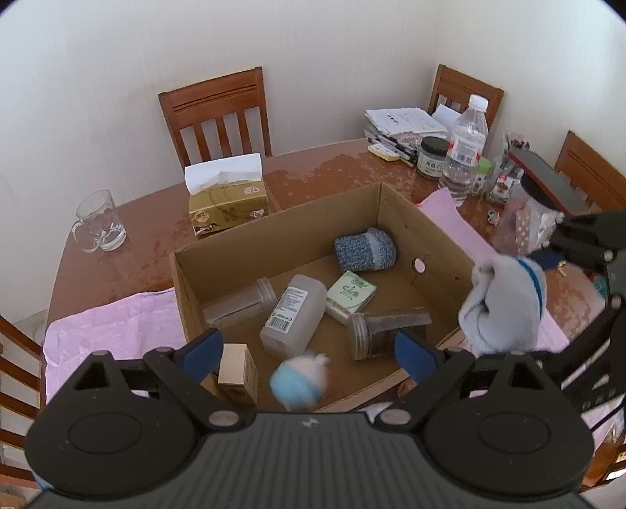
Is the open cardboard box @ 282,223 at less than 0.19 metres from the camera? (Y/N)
N
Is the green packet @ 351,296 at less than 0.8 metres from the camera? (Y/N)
Y
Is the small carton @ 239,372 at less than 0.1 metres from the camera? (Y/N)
N
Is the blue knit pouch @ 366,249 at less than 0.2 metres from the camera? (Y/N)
N
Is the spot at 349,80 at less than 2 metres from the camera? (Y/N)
Y
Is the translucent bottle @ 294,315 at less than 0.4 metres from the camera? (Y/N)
Y
